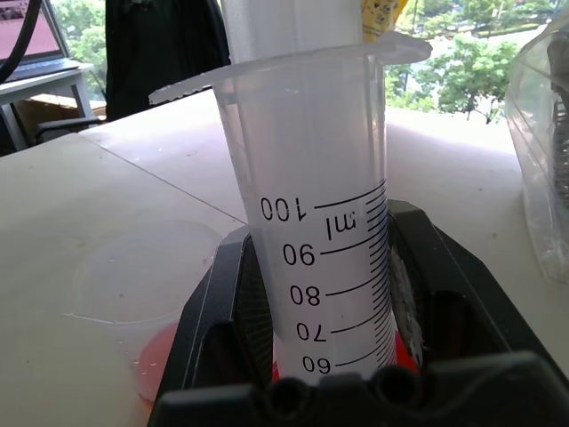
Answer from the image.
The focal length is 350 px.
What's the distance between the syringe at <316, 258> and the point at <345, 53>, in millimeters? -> About 41 millimeters.
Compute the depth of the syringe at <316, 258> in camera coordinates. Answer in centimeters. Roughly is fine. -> About 8 centimeters.
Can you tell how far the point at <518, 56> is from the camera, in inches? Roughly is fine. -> About 12 inches.
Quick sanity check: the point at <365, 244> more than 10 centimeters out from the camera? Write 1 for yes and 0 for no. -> 0
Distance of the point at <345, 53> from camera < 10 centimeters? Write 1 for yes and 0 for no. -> 1
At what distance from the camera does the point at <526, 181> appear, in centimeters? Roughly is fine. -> About 29 centimeters.
